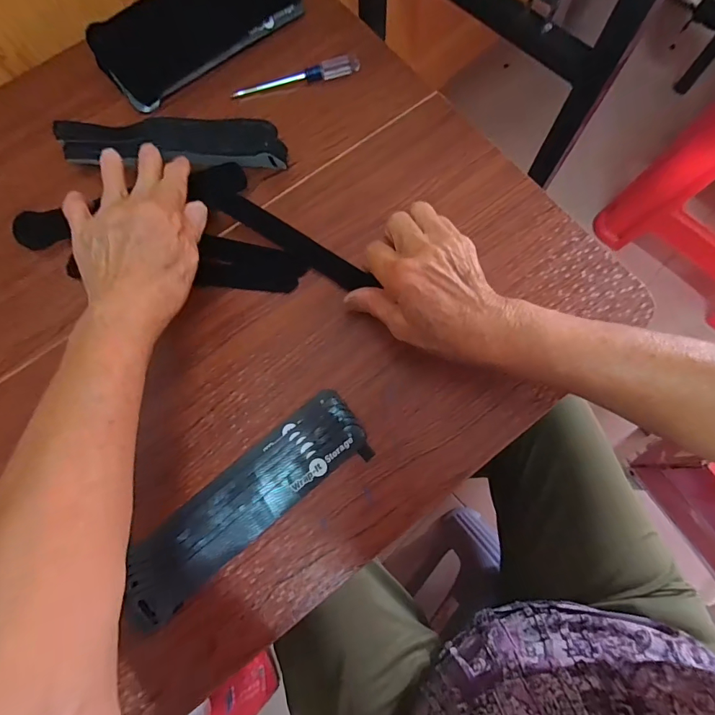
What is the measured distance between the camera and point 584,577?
0.38m

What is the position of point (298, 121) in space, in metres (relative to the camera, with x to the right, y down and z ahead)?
(-0.057, -0.227, 0.399)

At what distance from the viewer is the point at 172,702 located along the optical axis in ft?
0.89

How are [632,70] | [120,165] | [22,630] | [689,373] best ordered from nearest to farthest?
[22,630] < [689,373] < [120,165] < [632,70]

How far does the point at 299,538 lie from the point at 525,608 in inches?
9.04

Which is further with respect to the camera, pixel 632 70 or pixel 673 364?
pixel 632 70

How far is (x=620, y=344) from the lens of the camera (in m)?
0.25

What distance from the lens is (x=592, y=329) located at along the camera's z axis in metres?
0.26

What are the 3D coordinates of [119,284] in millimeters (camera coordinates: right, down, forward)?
(-146, -45, 255)

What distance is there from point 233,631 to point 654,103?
151.0 cm

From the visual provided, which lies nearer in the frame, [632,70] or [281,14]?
[281,14]

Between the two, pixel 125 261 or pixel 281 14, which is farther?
pixel 281 14

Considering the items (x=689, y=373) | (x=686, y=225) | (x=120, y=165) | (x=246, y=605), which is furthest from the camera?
(x=686, y=225)

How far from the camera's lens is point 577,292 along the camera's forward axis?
1.123 feet

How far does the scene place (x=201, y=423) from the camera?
32.3 cm

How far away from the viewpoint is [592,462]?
1.324 ft

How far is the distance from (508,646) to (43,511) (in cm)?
34.2

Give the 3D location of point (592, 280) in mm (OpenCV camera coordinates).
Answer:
(194, -64, 344)

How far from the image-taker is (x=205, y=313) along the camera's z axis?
0.35 meters

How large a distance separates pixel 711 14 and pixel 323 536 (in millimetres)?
1385

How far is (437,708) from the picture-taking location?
0.32 metres

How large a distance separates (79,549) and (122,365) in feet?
0.31

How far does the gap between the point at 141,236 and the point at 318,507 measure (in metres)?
0.22
